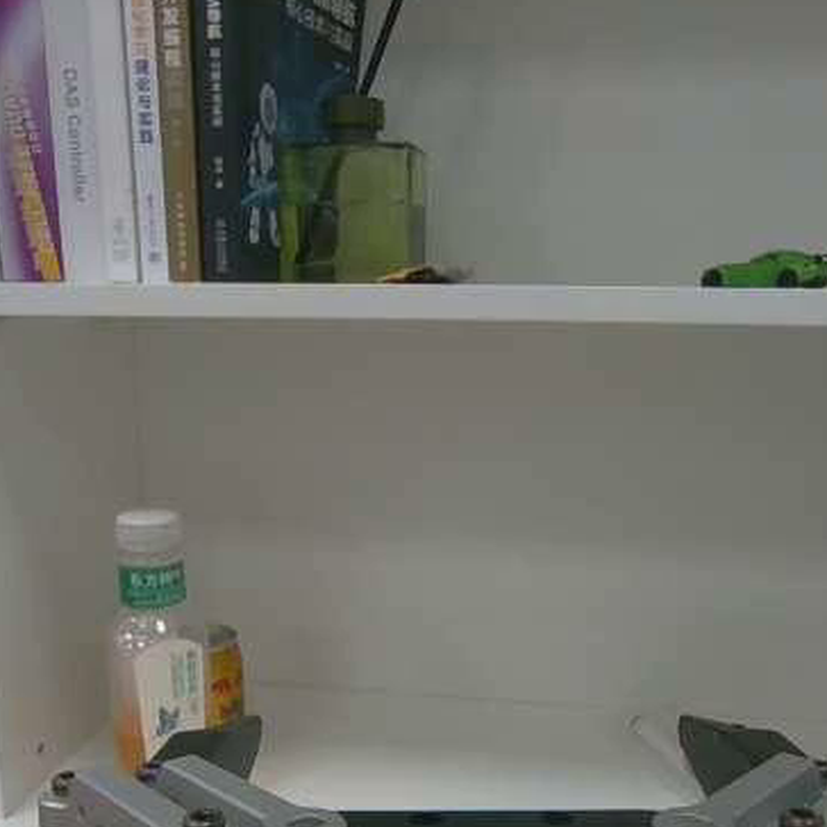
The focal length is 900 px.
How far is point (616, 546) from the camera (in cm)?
72.7
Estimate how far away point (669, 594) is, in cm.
73.1
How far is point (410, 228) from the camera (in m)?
0.570
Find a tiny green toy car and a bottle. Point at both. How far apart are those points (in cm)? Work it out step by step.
Tiny green toy car: at (778, 266), depth ≈ 54.0 cm
Bottle: at (355, 191), depth ≈ 56.8 cm
Gap across the image ≈ 26.4 cm
Depth gap = 56.8 - 54.0 = 2.8 cm
Total distance = √(gap across the image² + depth gap²) = √(26.4² + 2.8²) = 26.5 cm
